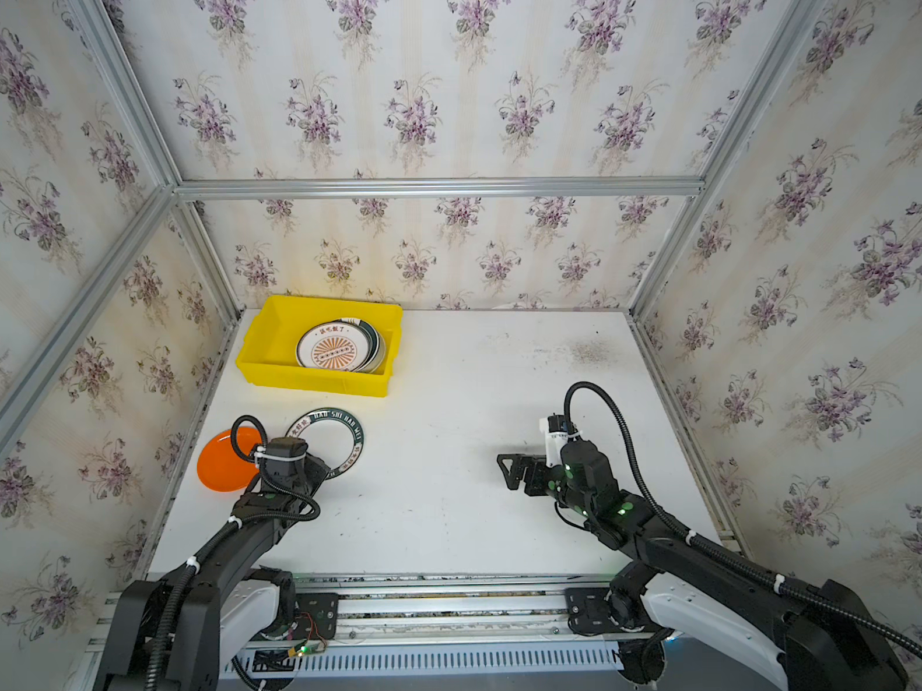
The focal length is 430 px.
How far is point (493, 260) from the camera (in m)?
1.191
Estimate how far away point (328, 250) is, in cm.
114.9
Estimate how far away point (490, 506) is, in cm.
87.8
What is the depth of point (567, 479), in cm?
67.4
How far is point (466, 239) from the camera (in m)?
1.140
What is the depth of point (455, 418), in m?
0.995
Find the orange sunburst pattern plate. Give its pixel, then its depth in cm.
(336, 346), 108.0 cm
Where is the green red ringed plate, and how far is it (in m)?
(375, 357), 1.067 m
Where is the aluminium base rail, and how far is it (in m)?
(372, 613), 0.755 m
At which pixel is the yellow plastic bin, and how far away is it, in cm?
(273, 336), 116.7 cm
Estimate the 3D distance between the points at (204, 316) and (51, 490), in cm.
56.3
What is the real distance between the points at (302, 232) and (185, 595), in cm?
90.5
